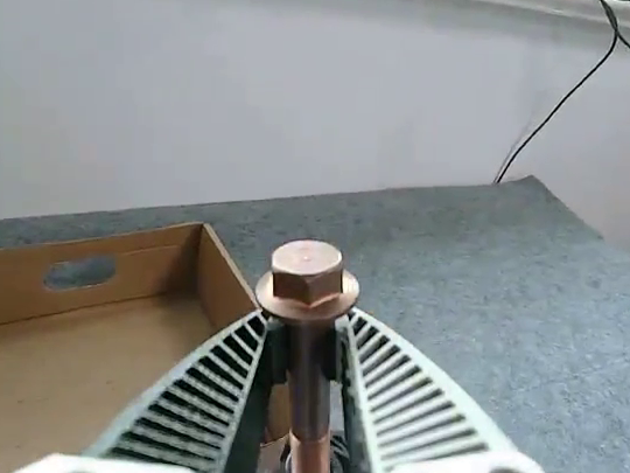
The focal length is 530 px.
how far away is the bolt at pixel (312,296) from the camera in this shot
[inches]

4.2 inches or so.

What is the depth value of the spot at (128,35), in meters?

Roughly 0.413 meters from the viewpoint.

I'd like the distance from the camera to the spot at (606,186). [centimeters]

Depth: 89.4 centimeters.

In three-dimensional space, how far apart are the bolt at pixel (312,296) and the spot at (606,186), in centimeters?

Looks like 93.1 centimeters.

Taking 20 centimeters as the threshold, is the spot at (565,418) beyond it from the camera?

yes

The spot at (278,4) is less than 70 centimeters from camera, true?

yes

